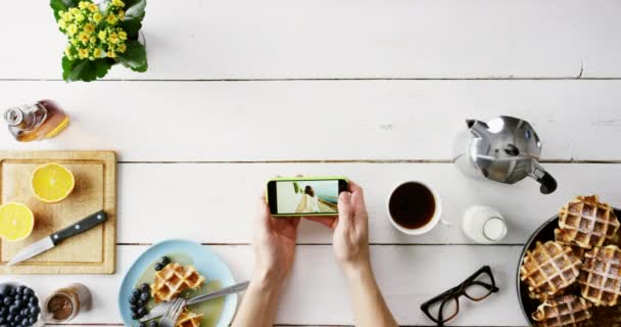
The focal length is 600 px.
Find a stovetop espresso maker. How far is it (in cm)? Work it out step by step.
Pixel: (502, 151)
Edges: (457, 137), (556, 181)
Size in the image = √((556 − 457)² + (181 − 137)²) = 108 px
True size ≈ 16.1 cm
Distance = focal length × true size ÷ size in the image = 600 × 16.1 ÷ 108 = 89.4 cm
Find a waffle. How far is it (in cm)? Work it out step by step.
Pixel: (550, 269)
Edges: (522, 280), (575, 255)
Size in the image = √((575 − 522)² + (280 − 255)²) = 59 px
True size ≈ 8.9 cm
Distance = focal length × true size ÷ size in the image = 600 × 8.9 ÷ 59 = 90.5 cm
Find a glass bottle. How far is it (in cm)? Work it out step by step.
Pixel: (36, 121)
Edges: (7, 123), (68, 118)
Size in the image = √((68 − 7)² + (123 − 118)²) = 61 px
True size ≈ 9.9 cm
Distance = focal length × true size ÷ size in the image = 600 × 9.9 ÷ 61 = 97.4 cm
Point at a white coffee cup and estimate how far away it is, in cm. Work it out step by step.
Pixel: (429, 222)
Edges: (391, 191), (436, 224)
Size in the image = √((436 − 391)² + (224 − 191)²) = 56 px
True size ≈ 8.8 cm
Distance = focal length × true size ÷ size in the image = 600 × 8.8 ÷ 56 = 94.3 cm
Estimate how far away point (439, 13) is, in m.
1.010
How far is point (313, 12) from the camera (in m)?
1.015
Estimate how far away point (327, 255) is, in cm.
101.0
